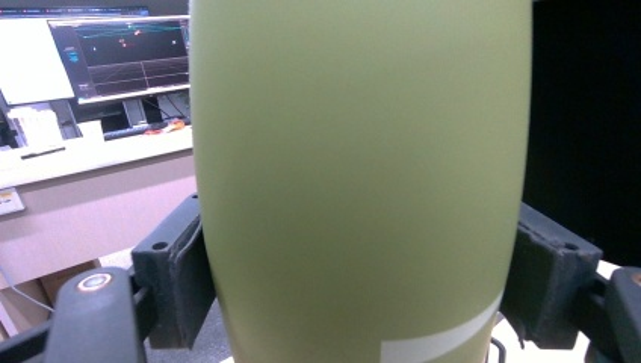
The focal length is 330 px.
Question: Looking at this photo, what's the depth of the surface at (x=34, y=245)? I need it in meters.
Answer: 1.2

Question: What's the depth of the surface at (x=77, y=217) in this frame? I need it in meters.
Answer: 1.2

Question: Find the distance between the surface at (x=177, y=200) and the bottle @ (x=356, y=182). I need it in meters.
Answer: 1.5

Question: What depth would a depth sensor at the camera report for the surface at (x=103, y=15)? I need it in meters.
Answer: 1.5

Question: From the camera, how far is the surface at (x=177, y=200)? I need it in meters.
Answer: 1.4

